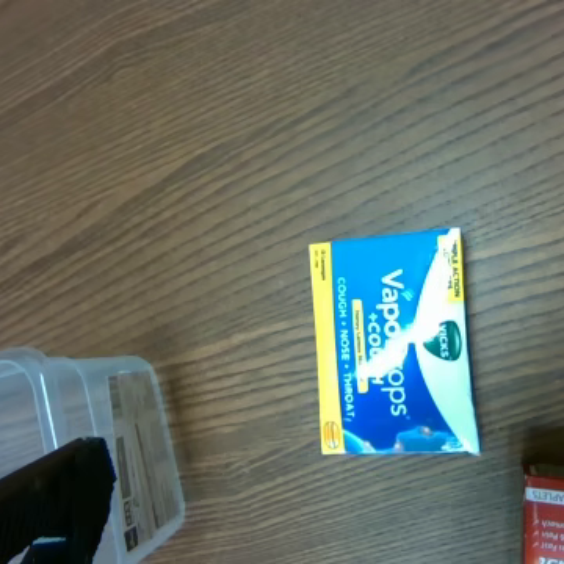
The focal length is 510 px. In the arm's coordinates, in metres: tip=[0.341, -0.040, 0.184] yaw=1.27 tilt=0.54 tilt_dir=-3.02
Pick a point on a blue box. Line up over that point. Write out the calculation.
Blue box: at (390, 347)
Spot straight below the gripper: (426, 369)
Offset right in the image: about -0.017 m
Offset up in the image: about 0.010 m
Image right, in the arm's axes = (cos(yaw), sin(yaw)) = (cos(1.27), sin(1.27)) = (0.296, 0.955)
Image up, in the arm's axes = (-sin(yaw), cos(yaw)) = (-0.955, 0.296)
Move = offset right * image right + offset up * image up = -0.017 * (0.296, 0.955) + 0.010 * (-0.955, 0.296) = (-0.015, -0.013) m
New position = tip + move = (0.341, -0.040) + (-0.015, -0.013) = (0.326, -0.053) m
Distance to move = sqrt((-0.015)^2 + (-0.013)^2) = 0.01985 m
Lined up before the move (within 0.02 m)? 0.01985 < 0.02, so yes
